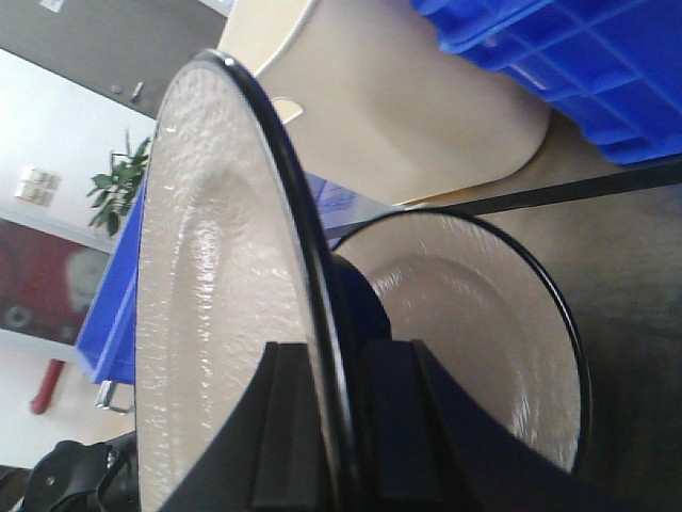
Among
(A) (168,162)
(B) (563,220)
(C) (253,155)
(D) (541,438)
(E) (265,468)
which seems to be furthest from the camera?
(B) (563,220)

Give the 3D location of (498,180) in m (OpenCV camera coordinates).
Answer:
(0.134, -0.050, 0.447)

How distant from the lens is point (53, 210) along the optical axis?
2.902 metres

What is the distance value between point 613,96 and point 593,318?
12.6 centimetres

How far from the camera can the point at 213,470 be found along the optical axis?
7.6cm

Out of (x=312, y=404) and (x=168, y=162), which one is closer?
(x=312, y=404)

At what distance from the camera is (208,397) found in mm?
226

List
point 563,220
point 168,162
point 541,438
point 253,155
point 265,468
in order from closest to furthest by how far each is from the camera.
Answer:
point 265,468 < point 253,155 < point 168,162 < point 541,438 < point 563,220

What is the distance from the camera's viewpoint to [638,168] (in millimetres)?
342

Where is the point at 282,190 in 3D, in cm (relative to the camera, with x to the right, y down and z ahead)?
(-1.2, -1.0, 11.0)

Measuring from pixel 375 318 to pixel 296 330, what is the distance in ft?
0.145

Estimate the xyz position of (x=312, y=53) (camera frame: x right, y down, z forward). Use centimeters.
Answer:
(-1.7, -11.4, 32.5)

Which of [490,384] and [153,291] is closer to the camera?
[153,291]

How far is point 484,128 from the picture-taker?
390 mm

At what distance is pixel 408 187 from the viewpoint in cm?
48.7

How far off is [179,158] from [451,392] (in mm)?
152

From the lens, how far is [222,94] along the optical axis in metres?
0.145

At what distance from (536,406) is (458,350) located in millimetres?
58

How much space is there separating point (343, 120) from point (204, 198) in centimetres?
19.9

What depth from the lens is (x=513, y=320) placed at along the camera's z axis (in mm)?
293

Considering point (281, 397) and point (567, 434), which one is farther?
point (567, 434)

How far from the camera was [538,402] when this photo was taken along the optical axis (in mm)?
274

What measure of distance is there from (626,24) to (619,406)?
193 mm
